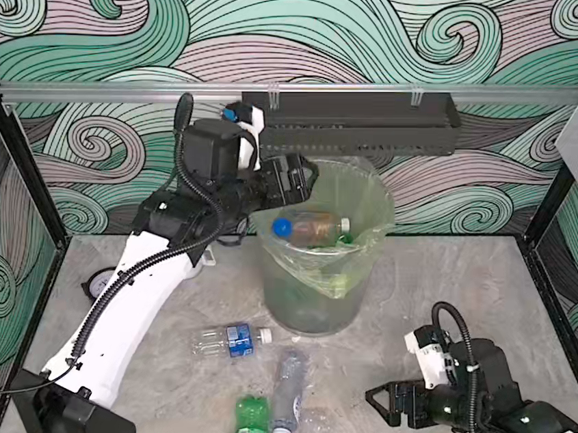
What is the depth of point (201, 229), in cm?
53.7
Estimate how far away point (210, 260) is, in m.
1.145
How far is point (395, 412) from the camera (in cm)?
71.7
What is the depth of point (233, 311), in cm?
109.3
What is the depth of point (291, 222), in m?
0.840
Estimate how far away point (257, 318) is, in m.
1.079
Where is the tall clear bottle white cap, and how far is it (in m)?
(294, 369), 0.983 m
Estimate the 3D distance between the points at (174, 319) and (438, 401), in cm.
59.5
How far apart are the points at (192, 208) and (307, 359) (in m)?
0.553
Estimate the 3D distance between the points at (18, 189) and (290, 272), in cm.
65.5
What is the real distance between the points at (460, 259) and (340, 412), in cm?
50.3
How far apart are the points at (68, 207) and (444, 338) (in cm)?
94.2
